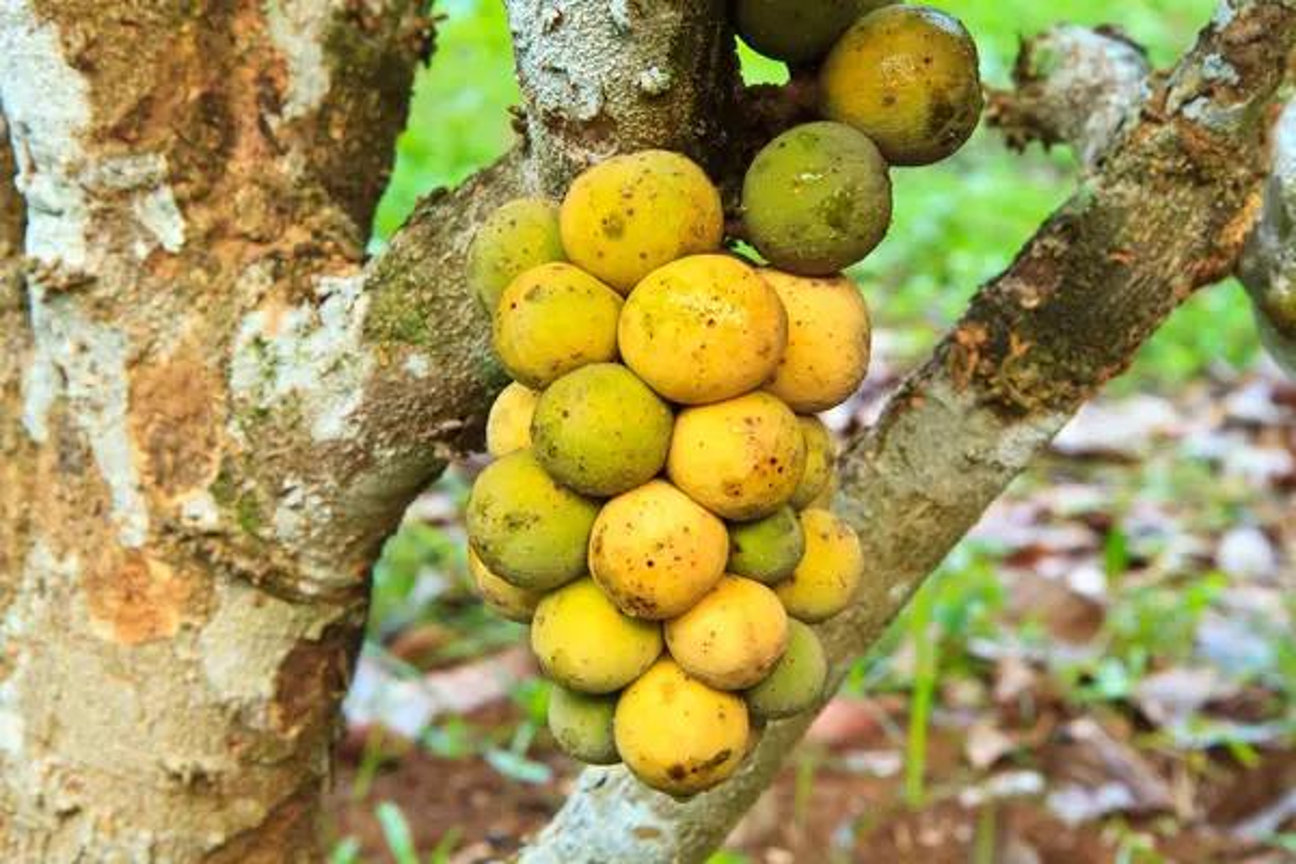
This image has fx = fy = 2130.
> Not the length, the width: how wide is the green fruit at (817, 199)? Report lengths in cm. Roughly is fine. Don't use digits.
Four centimetres.
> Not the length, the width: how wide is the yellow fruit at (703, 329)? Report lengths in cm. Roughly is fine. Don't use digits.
Four centimetres.
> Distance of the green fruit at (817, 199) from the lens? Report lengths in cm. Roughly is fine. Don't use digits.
Fifty-four centimetres.
